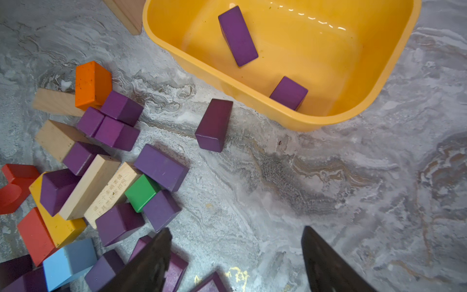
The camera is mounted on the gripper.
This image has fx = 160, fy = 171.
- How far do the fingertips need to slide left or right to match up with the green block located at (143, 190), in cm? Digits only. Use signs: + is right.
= -10.7
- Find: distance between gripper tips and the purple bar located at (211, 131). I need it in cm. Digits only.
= 11.4
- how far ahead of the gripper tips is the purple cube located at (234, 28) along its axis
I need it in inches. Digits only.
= 7.4
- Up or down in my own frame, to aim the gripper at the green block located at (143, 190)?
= down
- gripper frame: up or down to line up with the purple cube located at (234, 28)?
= up
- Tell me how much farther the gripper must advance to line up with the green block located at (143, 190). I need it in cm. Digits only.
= 8.6
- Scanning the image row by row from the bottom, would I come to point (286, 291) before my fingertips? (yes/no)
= Yes.
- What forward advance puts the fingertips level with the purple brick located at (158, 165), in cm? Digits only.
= 10.0
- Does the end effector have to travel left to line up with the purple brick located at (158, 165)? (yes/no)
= Yes.
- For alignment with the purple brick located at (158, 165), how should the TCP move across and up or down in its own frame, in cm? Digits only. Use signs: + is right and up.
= (-9.1, -2.2)
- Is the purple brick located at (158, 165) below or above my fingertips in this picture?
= Above.
